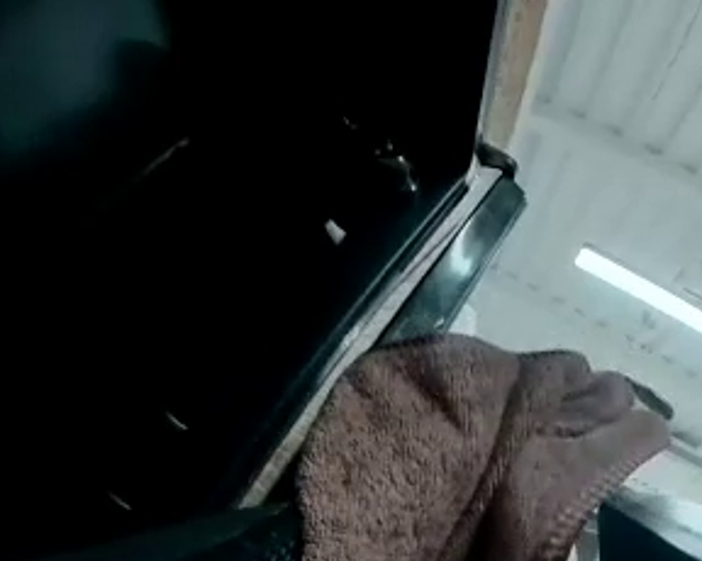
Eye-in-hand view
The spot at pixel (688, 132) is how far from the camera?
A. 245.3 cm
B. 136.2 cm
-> B
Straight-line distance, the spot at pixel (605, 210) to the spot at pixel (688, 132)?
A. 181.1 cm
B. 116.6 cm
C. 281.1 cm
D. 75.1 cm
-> D
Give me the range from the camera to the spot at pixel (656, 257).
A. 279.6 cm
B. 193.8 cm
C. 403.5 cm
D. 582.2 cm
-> B
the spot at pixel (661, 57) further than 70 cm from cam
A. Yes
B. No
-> A
